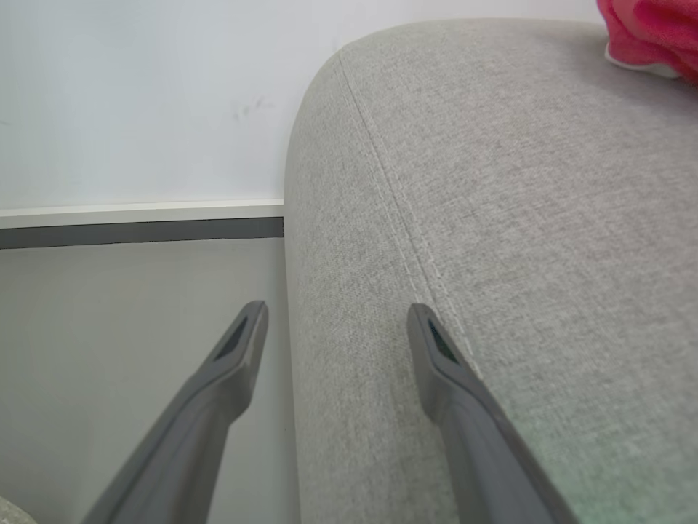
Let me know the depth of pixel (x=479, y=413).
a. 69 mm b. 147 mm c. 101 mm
a
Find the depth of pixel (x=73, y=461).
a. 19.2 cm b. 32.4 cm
b
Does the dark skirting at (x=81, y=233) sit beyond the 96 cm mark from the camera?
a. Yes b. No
b
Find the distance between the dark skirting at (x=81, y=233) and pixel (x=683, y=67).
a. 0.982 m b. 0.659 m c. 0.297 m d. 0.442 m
b
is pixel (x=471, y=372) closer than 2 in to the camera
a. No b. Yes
a
